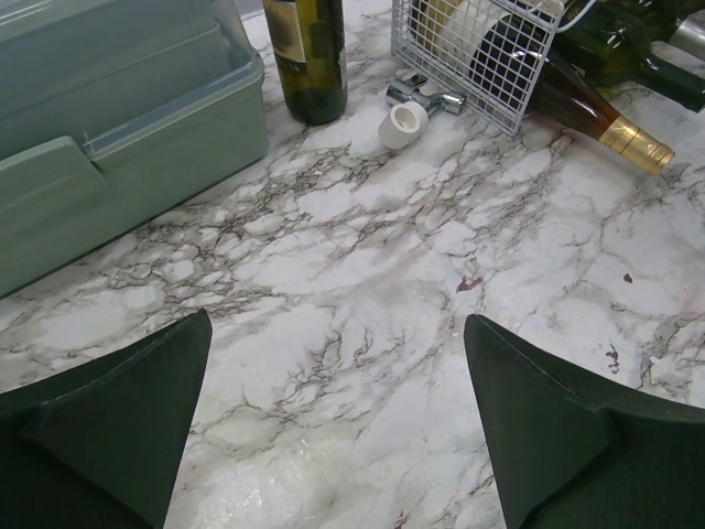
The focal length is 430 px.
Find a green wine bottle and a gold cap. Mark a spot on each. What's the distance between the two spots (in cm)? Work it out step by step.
Green wine bottle: at (306, 33), depth: about 39.8 cm
Gold cap: at (637, 146), depth: about 41.2 cm
Difference across the image: about 33.3 cm
Depth difference = 41.2 - 39.8 = 1.4 cm
Distance = sqrt(difference across the image^2 + depth difference^2) = sqrt(33.3^2 + 1.4^2) = 33.3 cm
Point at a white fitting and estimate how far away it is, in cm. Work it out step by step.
Pixel: (404, 123)
Opposite edges: (383, 143), (421, 106)
Size in the image = sqrt((421 - 383)^2 + (143 - 106)^2) = 53 px
True size: about 5.7 cm
Distance from the camera = focal length * true size / size in the image = 430 * 5.7 / 53 = 46.2 cm
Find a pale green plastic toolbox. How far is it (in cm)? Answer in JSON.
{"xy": [133, 109], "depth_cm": 34.6}
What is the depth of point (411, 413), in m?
0.35
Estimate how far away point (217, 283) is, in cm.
40.8
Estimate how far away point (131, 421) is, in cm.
9.8
